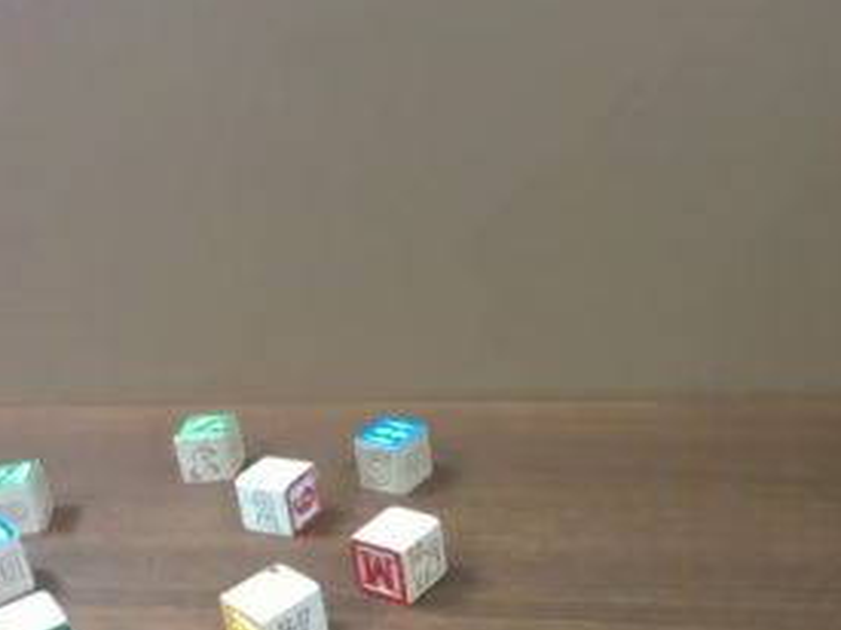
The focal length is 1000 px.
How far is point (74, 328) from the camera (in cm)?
66.9
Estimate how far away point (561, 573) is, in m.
0.462
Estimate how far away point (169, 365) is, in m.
0.673
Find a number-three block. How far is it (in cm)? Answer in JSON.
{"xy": [399, 542], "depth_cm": 43.8}
